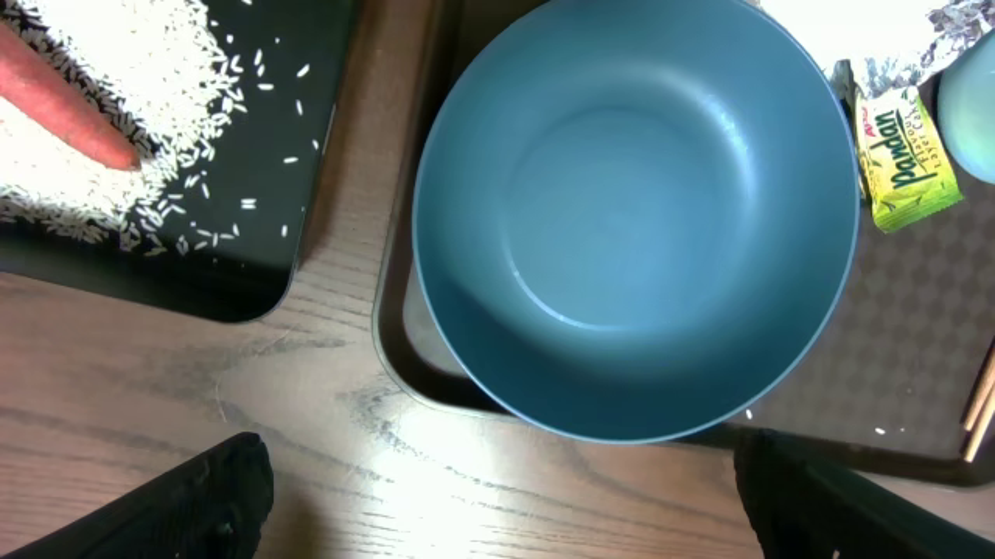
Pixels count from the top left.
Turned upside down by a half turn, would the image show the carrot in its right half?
yes
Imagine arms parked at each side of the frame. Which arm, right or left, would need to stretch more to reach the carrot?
right
